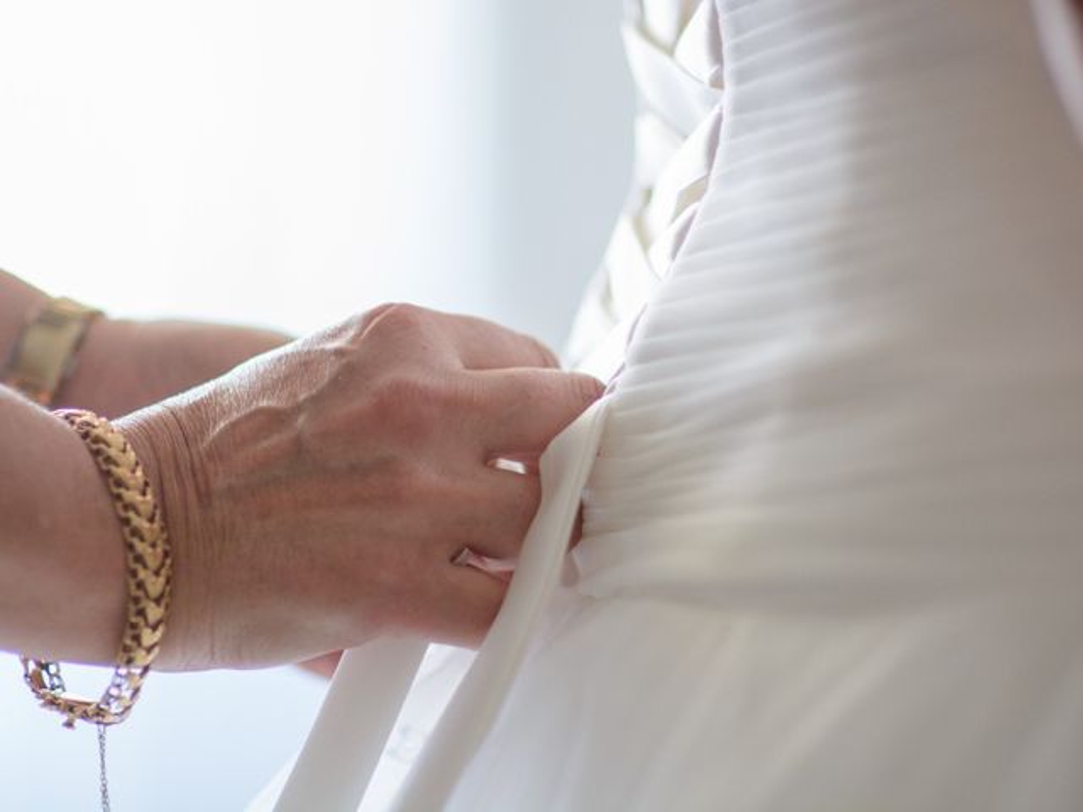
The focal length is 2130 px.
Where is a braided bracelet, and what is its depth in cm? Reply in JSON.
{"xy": [137, 582], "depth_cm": 47.8}
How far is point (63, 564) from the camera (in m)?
0.473
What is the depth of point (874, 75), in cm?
46.6
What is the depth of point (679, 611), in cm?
45.9
